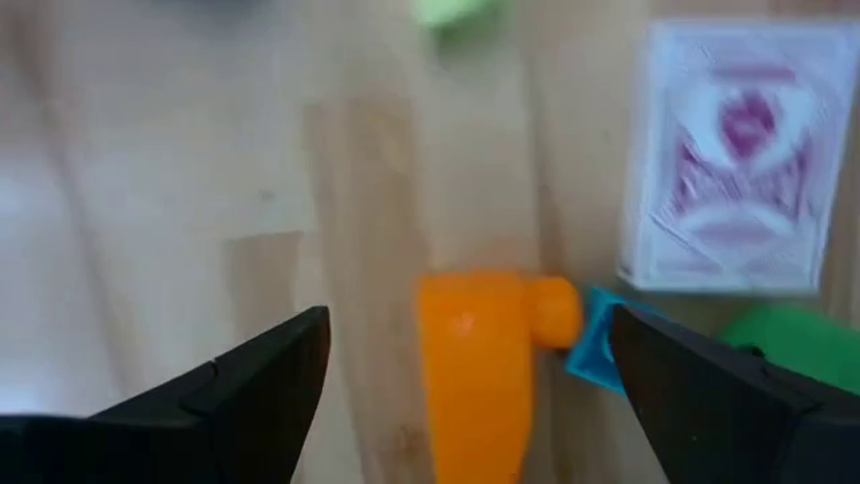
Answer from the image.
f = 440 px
Is nudging the card pack near (733, 170) to the right in the camera frame the way to close the gap between it and the gripper?
Options: no | yes
Answer:
no
Suppose you tipped the photo onto its side so its top edge faced right. Which of the small blue brick near (590, 342) or the card pack near (733, 170) would sit nearer the left edge?
Options: the card pack | the small blue brick
Answer:
the small blue brick
If pixels are streamed from the bottom row upward, does the card pack near (733, 170) arrive before the green die near (793, 342)?
Options: no | yes
Answer:
no
If the camera image were flipped horizontally, on which side of the small blue brick near (590, 342) would the card pack near (733, 170) appear, left or right?
Options: left | right
Answer:
left
If I want to set a napkin beside the green die near (793, 342) on the side facing the orange brick near (479, 363), which side of the green die near (793, 342) is that in the image, left or right?
Options: right | left
Answer:
left
Drawing a vertical line through the green die near (793, 342), how many of the orange brick near (479, 363) and the green die near (793, 342) lie strictly to its left in the picture: one or none?
Options: one | none
Answer:
one
